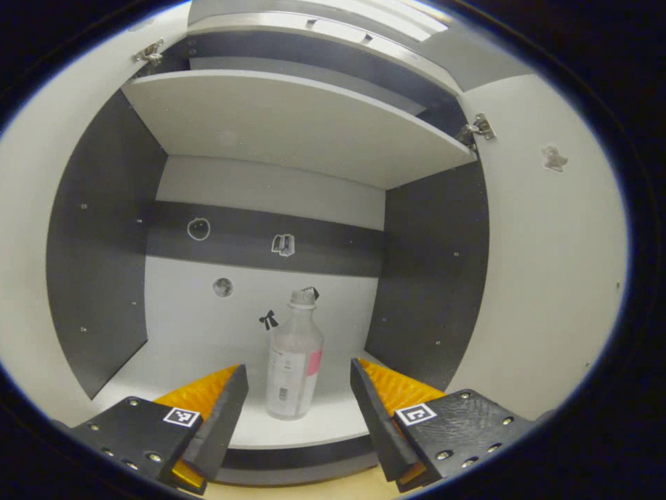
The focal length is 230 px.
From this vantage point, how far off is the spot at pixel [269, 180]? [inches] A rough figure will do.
16
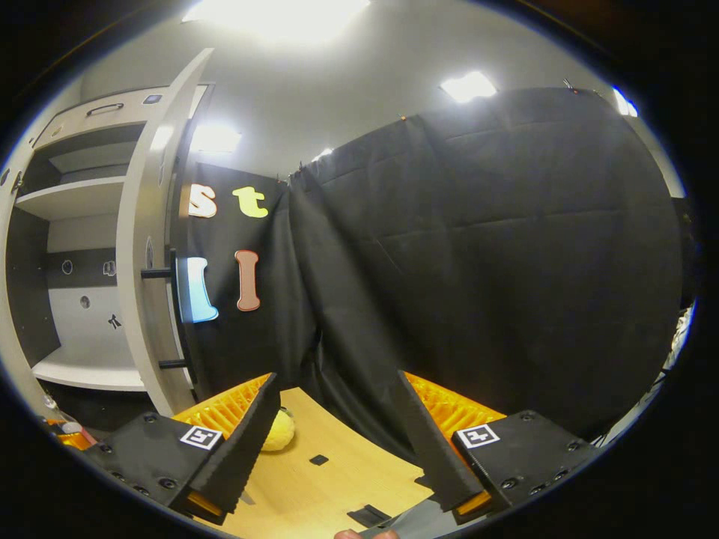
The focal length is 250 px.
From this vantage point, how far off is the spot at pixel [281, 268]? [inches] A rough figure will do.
51
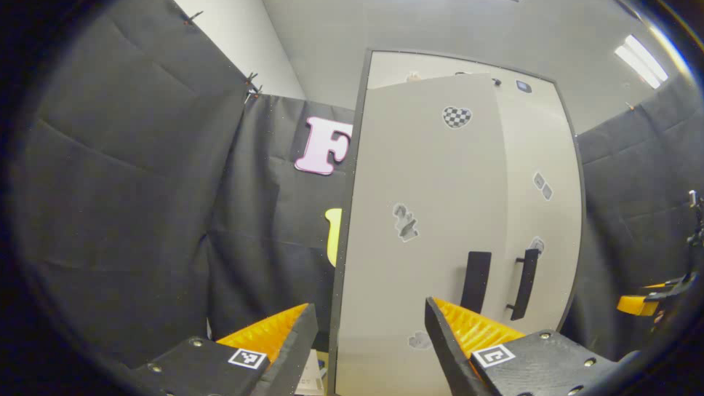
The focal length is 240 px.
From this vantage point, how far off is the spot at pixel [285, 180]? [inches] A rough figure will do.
40
